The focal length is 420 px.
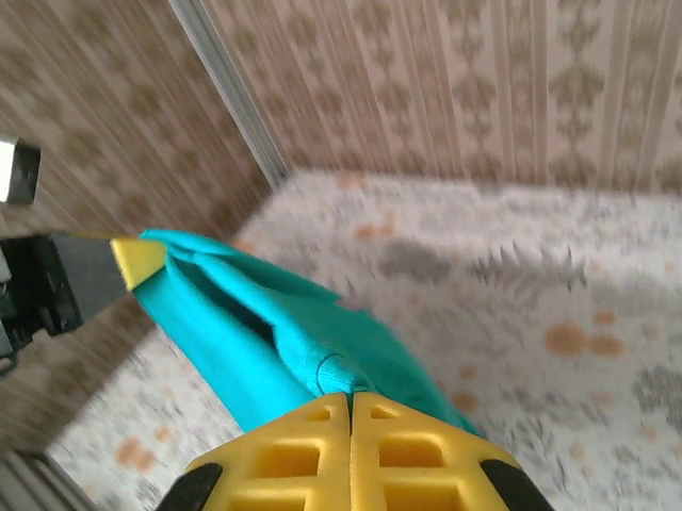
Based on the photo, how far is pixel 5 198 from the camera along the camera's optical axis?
9.73 inches

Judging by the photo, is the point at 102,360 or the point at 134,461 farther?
the point at 102,360

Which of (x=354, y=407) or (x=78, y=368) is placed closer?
(x=354, y=407)

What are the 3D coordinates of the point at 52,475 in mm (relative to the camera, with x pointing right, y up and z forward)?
(-425, -322, 601)

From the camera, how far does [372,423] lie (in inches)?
2.98

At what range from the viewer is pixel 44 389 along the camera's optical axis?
26.78 inches

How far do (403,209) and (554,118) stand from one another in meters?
0.276

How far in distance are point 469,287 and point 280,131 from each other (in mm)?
570

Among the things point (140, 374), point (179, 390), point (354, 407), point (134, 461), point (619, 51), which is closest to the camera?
point (354, 407)

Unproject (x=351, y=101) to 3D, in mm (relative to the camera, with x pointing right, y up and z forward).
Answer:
(13, 286, 772)

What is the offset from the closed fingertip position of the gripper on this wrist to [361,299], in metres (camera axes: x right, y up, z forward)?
(0.026, -0.032, 0.545)

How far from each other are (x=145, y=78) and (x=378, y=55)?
417 millimetres

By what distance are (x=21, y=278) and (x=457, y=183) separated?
66.2cm

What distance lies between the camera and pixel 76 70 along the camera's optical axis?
2.123ft

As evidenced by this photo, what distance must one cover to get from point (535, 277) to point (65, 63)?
76.7 centimetres

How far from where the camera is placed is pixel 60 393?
70.1cm

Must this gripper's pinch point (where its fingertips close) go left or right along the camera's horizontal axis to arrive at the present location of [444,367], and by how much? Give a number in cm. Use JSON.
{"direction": "right", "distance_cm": 12.4}

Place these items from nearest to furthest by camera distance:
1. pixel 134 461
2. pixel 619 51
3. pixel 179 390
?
pixel 619 51 → pixel 134 461 → pixel 179 390

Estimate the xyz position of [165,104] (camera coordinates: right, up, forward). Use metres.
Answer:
(-0.336, 0.283, 0.777)

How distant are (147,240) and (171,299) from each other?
0.048 meters

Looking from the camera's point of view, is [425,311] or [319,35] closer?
[425,311]

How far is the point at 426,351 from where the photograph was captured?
0.540 metres

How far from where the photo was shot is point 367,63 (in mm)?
695

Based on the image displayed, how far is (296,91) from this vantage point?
2.688 feet

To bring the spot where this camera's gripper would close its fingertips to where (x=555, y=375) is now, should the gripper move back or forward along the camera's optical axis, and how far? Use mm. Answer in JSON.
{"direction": "forward", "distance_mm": 372}

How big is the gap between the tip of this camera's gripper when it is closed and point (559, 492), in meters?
0.406

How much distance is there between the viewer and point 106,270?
0.264 meters
